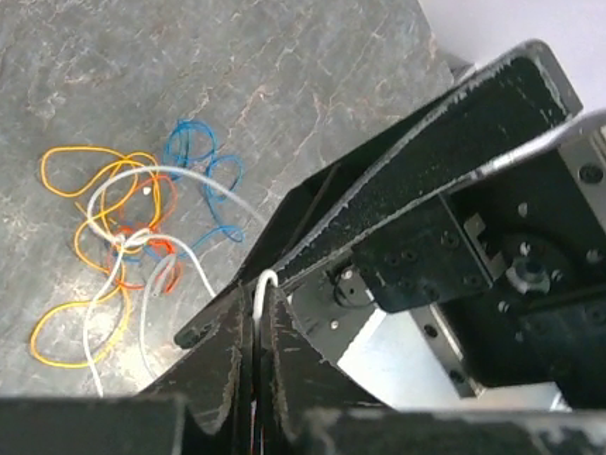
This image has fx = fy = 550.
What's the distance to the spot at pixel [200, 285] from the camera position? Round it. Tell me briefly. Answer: 48 centimeters from the camera.
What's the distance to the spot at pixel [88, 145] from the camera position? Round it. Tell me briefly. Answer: 42 centimeters from the camera.
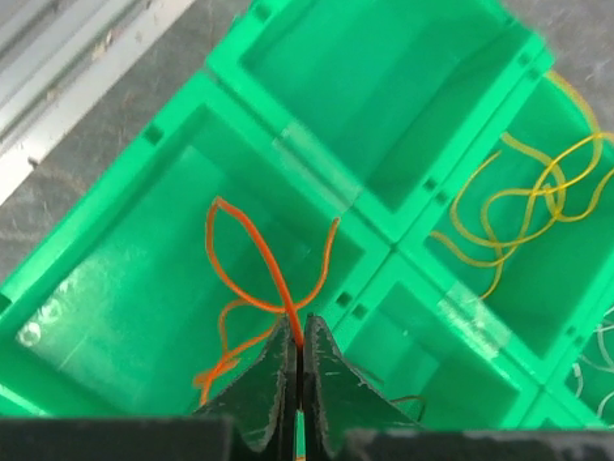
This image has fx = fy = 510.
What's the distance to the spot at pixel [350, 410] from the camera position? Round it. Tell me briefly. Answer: 8 centimeters from the camera.
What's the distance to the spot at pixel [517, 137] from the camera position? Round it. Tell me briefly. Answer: 35 centimeters from the camera.
